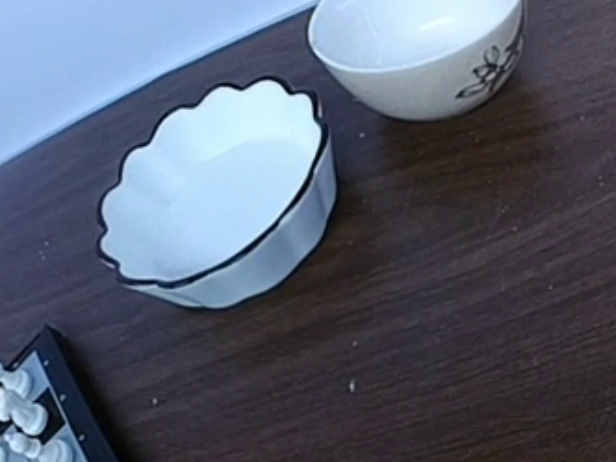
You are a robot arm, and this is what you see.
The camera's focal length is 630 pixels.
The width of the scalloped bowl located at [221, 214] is 5 inches.
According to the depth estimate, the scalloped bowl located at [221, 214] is 14 inches from the camera.
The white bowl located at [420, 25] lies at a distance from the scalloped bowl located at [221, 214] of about 6 inches.
